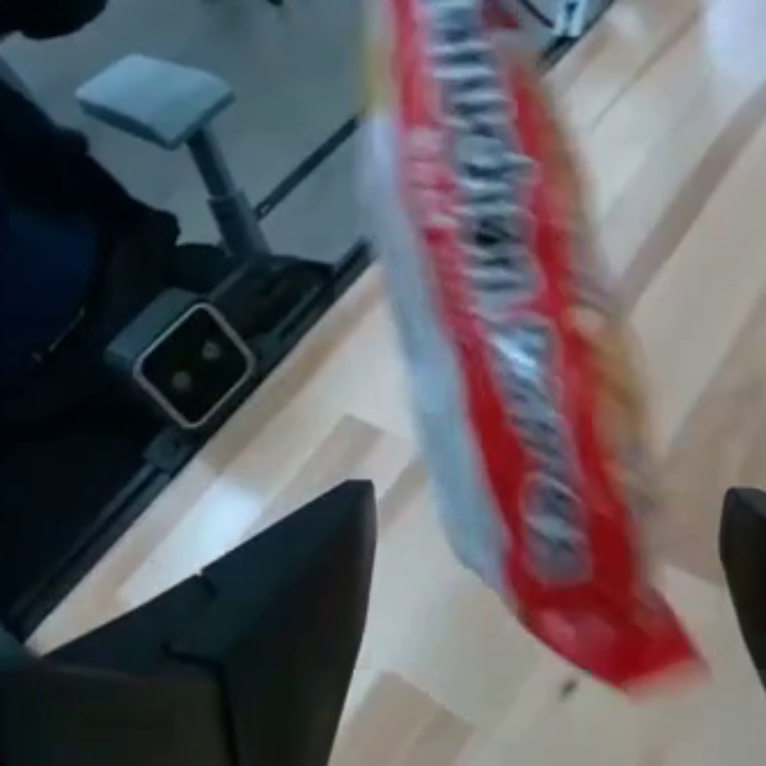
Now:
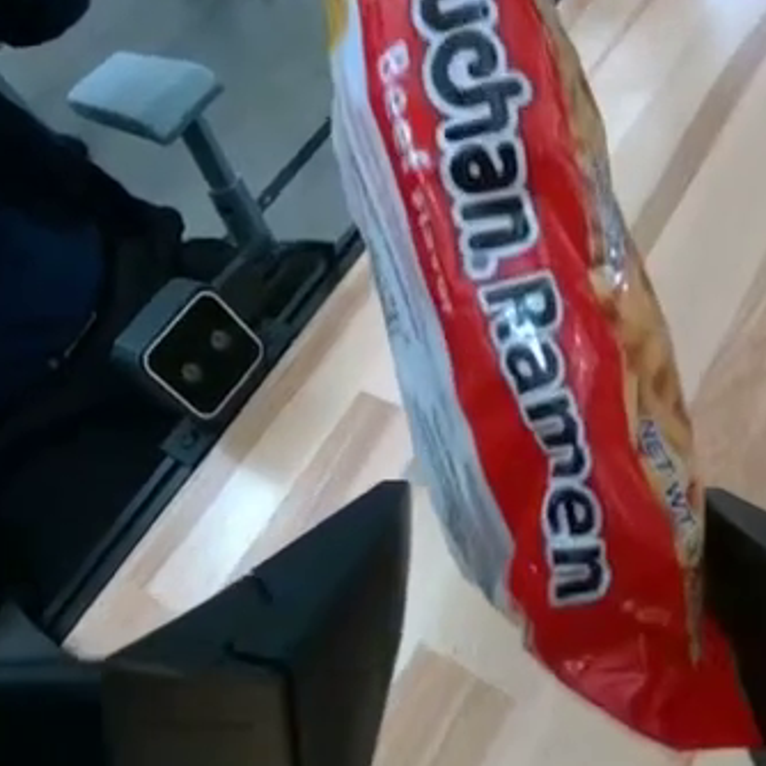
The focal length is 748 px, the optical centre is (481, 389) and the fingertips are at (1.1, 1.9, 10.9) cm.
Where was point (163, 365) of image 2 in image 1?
[155, 373]
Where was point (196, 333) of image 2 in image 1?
[188, 343]
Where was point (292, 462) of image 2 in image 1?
[274, 477]
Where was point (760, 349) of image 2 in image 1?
[739, 402]
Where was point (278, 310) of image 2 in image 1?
[272, 326]
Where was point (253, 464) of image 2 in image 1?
[234, 476]
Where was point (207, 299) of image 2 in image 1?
[202, 311]
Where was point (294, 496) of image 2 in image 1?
[275, 510]
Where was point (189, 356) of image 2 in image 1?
[180, 365]
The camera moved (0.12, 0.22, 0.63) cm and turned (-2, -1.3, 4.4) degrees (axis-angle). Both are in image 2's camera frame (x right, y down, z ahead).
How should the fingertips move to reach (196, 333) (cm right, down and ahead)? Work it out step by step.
Match in image 1: (188, 343)
Lens distortion: small
With the camera's turn undone = (188, 343) rotated by (2, 1.3, -4.4) degrees = (203, 339)
Parallax in x = 203 − 196 = 7 px, too small to triangulate
Estimated depth ≈ 31.0 cm
Right of the camera = (x − centre x) × depth / focal length = (196 − 481) × 31.0 / 748 = -11.8 cm
Down from the camera = (y − centre y) × depth / focal length = (333 − 389) × 31.0 / 748 = -2.3 cm
From the fingertips = (right, down, depth) − fingertips = (-11.8, -2.3, 31.0) − (1.1, 1.9, 10.9) = (-12.9, -4.2, 20.1) cm
Would closing now pinch that exact spot? no
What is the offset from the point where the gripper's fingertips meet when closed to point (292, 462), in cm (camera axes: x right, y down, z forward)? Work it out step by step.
Match in image 1: (274, 477)
Lens distortion: small
With the camera's turn undone = (274, 477) rotated by (2, 1.3, -4.4) degrees = (299, 465)
Parallax in x = 299 − 292 = 7 px, too small to triangulate
Estimated depth ≈ 30.7 cm
Right of the camera = (x − centre x) × depth / focal length = (292 − 481) × 30.7 / 748 = -7.8 cm
Down from the camera = (y − centre y) × depth / focal length = (462 − 389) × 30.7 / 748 = 3.0 cm
From the fingertips = (right, down, depth) − fingertips = (-7.8, 3.0, 30.7) − (1.1, 1.9, 10.9) = (-8.9, 1.1, 19.8) cm
Would closing now pinch that exact spot? no
